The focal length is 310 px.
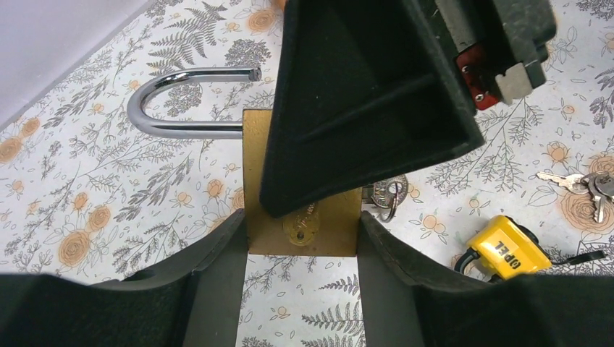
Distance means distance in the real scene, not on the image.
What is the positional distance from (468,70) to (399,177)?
0.221 m

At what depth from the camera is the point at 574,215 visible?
0.261 metres

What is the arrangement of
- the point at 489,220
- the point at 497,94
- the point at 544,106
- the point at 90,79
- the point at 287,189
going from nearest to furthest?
1. the point at 497,94
2. the point at 287,189
3. the point at 489,220
4. the point at 544,106
5. the point at 90,79

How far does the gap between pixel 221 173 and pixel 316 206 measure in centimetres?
23.5

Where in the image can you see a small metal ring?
(394, 207)

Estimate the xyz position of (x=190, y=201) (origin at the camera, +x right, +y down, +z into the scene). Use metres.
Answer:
(-0.129, 0.027, 0.337)

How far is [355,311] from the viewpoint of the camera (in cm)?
26.7

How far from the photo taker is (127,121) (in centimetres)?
39.7

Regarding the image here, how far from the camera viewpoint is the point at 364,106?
0.092 metres

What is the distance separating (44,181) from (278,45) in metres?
0.343

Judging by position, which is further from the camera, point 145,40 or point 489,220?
point 145,40

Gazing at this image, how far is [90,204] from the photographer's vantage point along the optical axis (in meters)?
0.362

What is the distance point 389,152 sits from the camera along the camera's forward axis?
0.101 metres

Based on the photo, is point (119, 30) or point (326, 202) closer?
point (326, 202)

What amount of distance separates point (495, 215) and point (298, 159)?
23.8 centimetres

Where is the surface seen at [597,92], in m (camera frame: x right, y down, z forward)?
(0.276, -0.081, 0.294)

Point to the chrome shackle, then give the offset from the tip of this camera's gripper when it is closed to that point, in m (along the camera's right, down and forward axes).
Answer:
[188,129], offset (-0.048, -0.039, -0.019)

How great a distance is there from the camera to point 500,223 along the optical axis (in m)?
0.244

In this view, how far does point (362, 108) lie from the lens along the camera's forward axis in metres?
0.093
